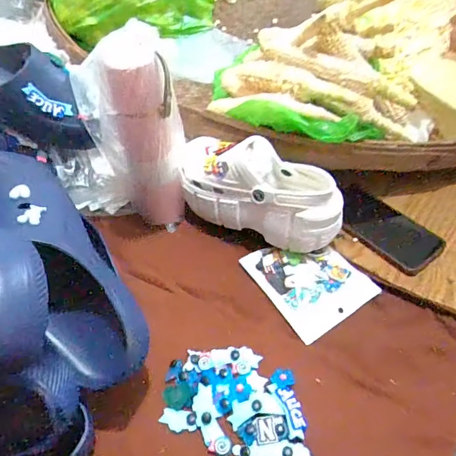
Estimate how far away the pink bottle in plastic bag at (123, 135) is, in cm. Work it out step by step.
Endpoints: (105, 35), (168, 230)
Actual size ≈ 26.7 cm
Size in pixels = √((168 - 105)² + (230 - 35)²) = 205 px
Focal length ≈ 420 px
Depth = focal length · actual size / size in pixels = 420 · 26.7 / 205 = 54.7 cm
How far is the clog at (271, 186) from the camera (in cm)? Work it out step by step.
Endpoints: (181, 160), (342, 220)
Actual size ≈ 22.8 cm
Size in pixels = √((342 - 181)² + (220 - 160)²) = 172 px
Depth = focal length · actual size / size in pixels = 420 · 22.8 / 172 = 55.7 cm
